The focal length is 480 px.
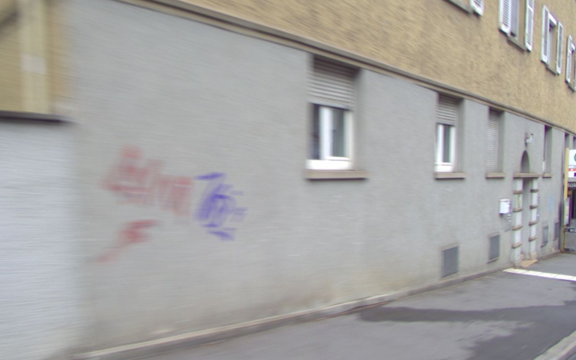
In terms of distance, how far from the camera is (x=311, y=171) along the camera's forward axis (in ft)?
19.5

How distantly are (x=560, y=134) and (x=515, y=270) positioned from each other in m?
7.38

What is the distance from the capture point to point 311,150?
7.06 metres

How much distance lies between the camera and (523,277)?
10824mm

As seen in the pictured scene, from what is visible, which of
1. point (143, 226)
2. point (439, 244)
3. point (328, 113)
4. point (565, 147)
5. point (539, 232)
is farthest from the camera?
point (565, 147)

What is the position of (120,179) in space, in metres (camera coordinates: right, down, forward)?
(-1.43, -0.01, 3.96)

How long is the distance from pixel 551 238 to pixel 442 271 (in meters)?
8.84

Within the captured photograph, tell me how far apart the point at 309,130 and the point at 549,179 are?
11675 millimetres

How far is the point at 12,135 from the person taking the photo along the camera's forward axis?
10.9ft

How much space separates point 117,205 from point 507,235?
1080 centimetres

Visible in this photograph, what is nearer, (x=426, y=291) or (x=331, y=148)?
(x=331, y=148)

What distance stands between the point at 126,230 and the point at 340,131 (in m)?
4.10

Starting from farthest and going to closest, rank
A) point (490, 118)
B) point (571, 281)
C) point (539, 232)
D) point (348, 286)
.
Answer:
point (539, 232)
point (490, 118)
point (571, 281)
point (348, 286)

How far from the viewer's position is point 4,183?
10.8 feet

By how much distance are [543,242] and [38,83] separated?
15.2 meters

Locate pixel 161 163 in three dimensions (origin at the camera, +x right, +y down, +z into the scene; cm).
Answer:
(-117, -15, 430)

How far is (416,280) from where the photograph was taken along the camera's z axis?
8352mm

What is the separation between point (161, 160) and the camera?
14.1ft

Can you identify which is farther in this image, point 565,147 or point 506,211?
point 565,147

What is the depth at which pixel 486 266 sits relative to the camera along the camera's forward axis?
11.0 metres

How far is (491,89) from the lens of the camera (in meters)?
11.2

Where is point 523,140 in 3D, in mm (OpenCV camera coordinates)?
(5823, -921, 13228)

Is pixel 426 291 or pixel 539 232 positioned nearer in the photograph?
pixel 426 291
